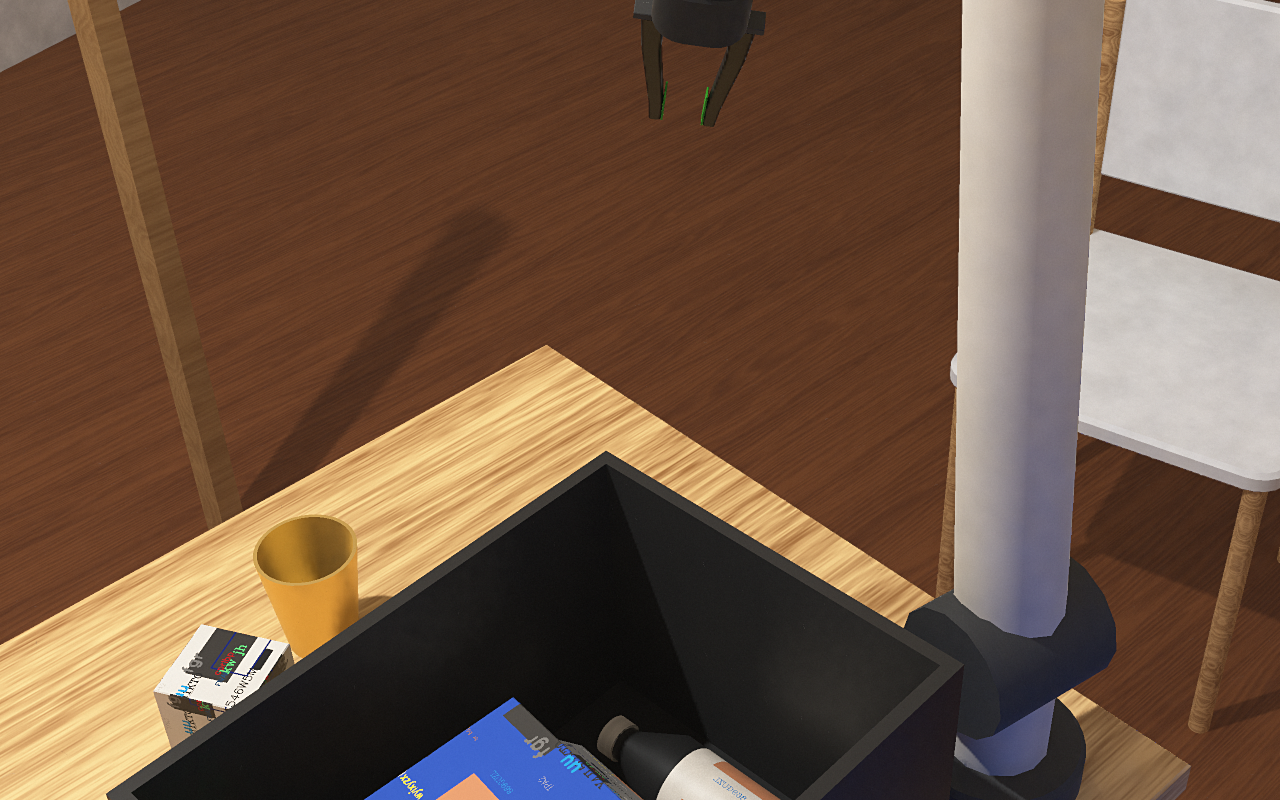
(1) How far apart are the cup @ (x=307, y=561) and pixel (x=1032, y=575) in real space, point to point?
Solution: About 58 cm, straight-line.
(2) How far apart are pixel (x=168, y=691) and pixel (x=417, y=704) in real space, point to point?
Solution: About 17 cm, straight-line.
(3) How far apart are pixel (x=634, y=758) and pixel (x=741, y=382) in real space, point to point?
Solution: About 180 cm, straight-line.
(4) How far apart are pixel (x=342, y=537) and pixel (x=35, y=387) in real space, point to point?
Solution: About 189 cm, straight-line.
(5) Which of the cup @ (x=307, y=561) or pixel (x=417, y=704) is the shorter distance from the camera?
Solution: Looks like pixel (x=417, y=704).
(6) Which of pixel (x=1032, y=575) and pixel (x=741, y=382) is the camera farther from?
Solution: Pixel (x=741, y=382) is further away.
(7) For this image, determine the depth of pixel (x=35, y=387).
Solution: Approximately 302 cm.
(8) Please tell me the depth of pixel (x=168, y=691) as seen from the camera.
Solution: Around 113 cm.
